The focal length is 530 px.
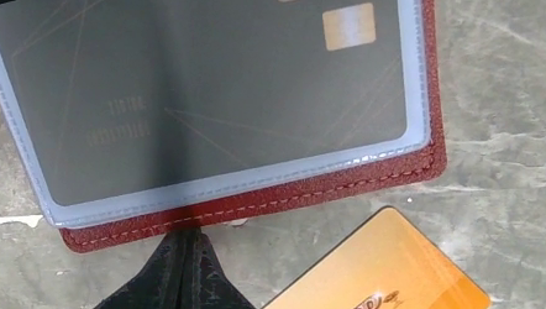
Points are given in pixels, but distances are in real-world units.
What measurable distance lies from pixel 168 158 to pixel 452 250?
0.092 metres

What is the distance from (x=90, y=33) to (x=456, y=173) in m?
0.103

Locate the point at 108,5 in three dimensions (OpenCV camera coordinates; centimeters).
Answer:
(-3.3, -3.0, 10.6)

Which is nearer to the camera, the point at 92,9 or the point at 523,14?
the point at 92,9

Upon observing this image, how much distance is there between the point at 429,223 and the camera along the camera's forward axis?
159 millimetres

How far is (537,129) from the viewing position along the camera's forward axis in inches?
5.94

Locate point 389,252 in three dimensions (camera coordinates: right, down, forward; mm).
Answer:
(34, 29, 161)

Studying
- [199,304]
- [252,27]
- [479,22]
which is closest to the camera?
[199,304]

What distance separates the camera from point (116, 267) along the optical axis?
0.495ft

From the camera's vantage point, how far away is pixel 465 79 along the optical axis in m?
0.142

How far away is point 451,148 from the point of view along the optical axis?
0.491 feet

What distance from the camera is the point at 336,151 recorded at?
0.125 metres

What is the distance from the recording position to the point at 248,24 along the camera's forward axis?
112 mm

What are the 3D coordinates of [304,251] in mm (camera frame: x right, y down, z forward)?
(9, 29, 157)

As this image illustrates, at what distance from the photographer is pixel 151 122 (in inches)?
4.62

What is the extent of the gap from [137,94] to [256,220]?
0.177 ft

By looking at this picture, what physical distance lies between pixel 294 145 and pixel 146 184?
1.40 inches

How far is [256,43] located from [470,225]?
0.291 feet

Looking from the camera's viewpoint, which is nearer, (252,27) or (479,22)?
(252,27)

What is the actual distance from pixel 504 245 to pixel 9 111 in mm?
142

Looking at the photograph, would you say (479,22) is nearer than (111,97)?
No

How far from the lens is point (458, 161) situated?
15.2cm

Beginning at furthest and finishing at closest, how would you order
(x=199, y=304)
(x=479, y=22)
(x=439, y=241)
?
(x=439, y=241) > (x=479, y=22) > (x=199, y=304)
